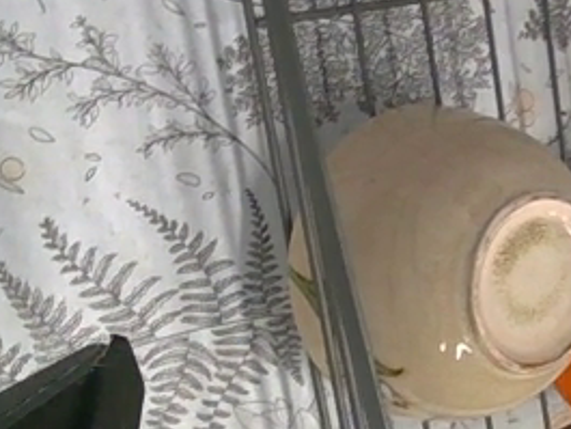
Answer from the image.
> Find a beige bowl. Give the pixel, then the depth in inches.
(447, 259), 11.2 in
> Camera-to-pixel (404, 188) range?
11.3 in.
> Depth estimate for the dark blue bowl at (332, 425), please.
Not found.
> What distance separates pixel (455, 378) from pixel (304, 287)?
2.5 in.
